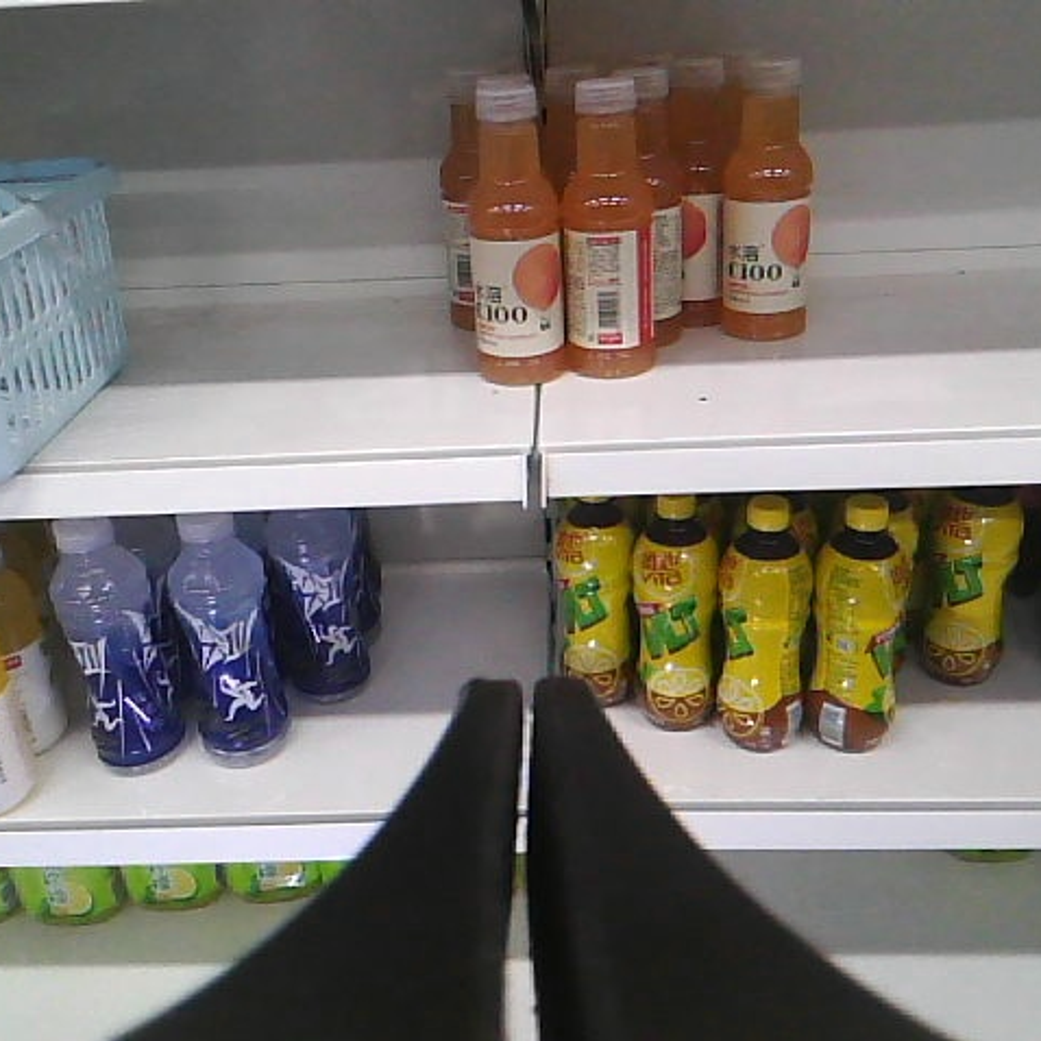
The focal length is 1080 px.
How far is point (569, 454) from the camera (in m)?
0.67
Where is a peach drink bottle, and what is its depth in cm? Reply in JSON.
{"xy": [517, 262], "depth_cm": 72.2}
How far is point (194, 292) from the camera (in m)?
0.98
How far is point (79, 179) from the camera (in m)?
0.73
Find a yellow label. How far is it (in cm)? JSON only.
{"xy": [589, 554], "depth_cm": 84.0}
